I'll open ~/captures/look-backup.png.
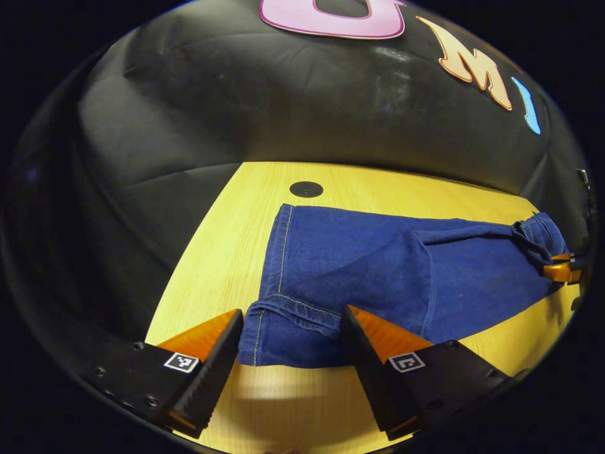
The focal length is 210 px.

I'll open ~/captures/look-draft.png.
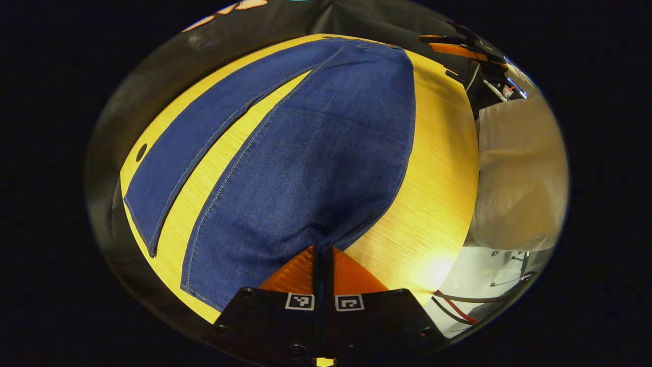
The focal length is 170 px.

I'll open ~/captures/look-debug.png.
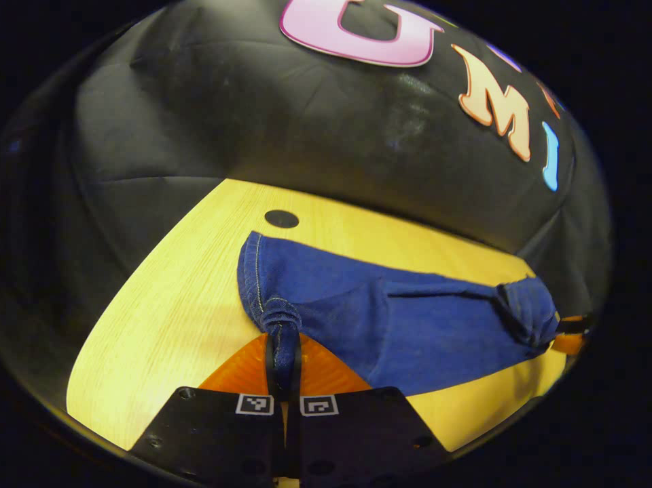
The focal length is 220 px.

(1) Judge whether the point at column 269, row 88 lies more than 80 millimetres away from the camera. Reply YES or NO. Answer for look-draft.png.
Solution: YES.
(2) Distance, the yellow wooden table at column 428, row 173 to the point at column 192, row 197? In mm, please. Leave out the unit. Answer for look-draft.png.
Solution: 264
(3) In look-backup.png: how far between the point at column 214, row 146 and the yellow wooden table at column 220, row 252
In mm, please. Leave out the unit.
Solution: 261
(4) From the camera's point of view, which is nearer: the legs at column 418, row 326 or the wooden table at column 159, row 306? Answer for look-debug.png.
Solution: wooden table
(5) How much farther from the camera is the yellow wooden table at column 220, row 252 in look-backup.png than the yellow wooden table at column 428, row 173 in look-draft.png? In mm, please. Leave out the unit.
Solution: 54
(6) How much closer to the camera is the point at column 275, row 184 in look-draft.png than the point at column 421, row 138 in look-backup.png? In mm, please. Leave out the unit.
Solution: 182
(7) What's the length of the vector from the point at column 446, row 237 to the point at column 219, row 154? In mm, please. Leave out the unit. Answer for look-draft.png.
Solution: 266
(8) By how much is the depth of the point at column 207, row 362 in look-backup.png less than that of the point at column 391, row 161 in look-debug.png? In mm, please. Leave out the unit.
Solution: 297
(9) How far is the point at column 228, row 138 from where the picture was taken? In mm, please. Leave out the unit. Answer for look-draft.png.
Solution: 163
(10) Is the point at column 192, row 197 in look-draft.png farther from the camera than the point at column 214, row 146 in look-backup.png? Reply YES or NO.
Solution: NO.
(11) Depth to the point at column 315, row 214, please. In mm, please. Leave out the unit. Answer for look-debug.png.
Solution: 342
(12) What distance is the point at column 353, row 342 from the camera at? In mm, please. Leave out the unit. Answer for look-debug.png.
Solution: 159
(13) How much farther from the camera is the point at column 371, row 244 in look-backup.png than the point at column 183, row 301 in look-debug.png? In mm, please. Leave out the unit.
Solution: 47
